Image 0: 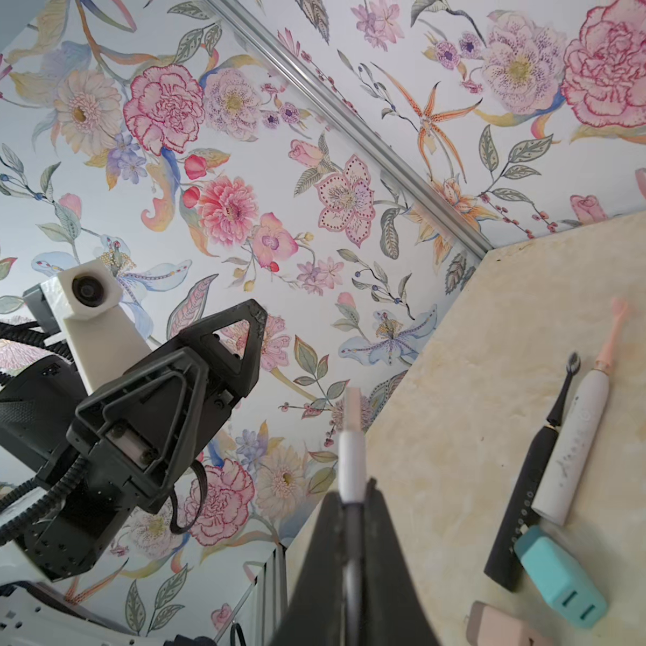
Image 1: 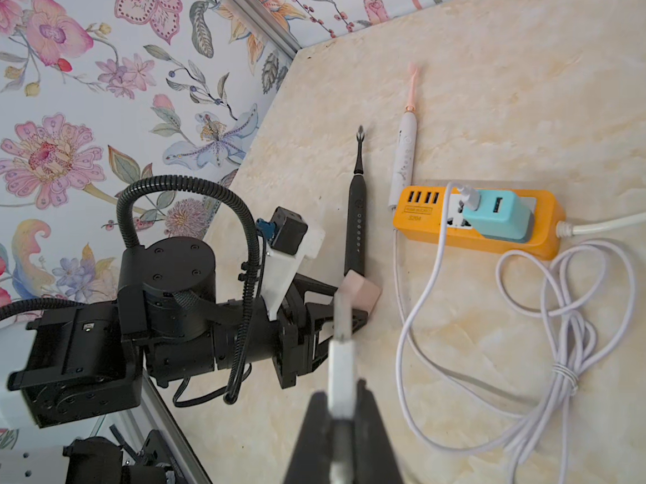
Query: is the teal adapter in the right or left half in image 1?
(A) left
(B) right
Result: B
